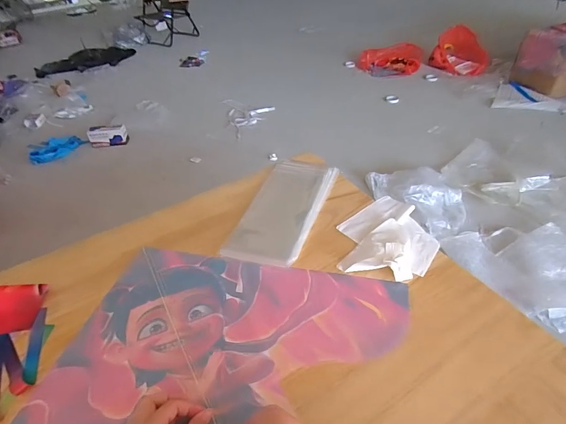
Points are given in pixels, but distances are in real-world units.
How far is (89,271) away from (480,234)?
49.64 inches

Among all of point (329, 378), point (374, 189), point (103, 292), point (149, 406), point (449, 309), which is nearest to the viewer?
point (149, 406)

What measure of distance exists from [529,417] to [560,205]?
3.912ft

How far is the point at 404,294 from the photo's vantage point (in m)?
0.58

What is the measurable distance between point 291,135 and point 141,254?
1.44 m

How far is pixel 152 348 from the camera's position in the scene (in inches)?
21.54

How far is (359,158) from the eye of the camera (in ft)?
5.96

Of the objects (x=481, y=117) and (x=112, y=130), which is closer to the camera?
(x=481, y=117)

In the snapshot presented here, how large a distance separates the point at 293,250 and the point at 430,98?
67.07 inches

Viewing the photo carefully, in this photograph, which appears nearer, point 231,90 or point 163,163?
point 163,163

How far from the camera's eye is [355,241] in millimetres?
679

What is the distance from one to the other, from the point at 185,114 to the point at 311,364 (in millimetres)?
2017

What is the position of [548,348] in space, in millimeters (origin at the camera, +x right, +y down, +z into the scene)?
(377, 194, 493)

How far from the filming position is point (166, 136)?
6.698ft

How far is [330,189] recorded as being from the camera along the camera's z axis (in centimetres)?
79.2

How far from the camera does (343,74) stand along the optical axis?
2.51 m

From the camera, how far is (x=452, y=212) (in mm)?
1356

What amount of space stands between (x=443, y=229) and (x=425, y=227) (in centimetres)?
8.0

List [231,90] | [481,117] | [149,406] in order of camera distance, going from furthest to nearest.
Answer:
[231,90] > [481,117] > [149,406]

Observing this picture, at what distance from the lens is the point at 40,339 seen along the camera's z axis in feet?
1.88

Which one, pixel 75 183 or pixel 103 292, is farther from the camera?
pixel 75 183

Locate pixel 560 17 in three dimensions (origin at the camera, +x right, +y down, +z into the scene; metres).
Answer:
(1.620, -1.137, 2.040)

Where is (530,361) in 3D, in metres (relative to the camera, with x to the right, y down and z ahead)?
(0.346, 0.209, 0.485)
